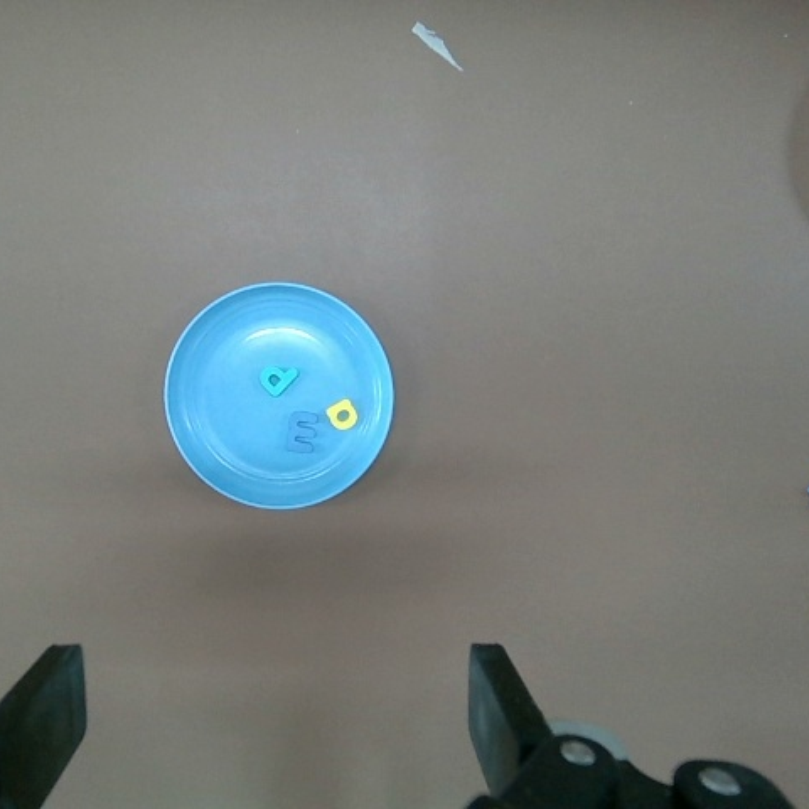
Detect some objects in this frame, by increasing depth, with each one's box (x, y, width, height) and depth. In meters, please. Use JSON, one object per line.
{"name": "white paper scrap", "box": [411, 22, 52, 50], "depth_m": 0.546}
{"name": "blue plate", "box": [163, 283, 231, 226], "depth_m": 0.583}
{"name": "yellow letter", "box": [325, 398, 34, 32], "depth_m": 0.584}

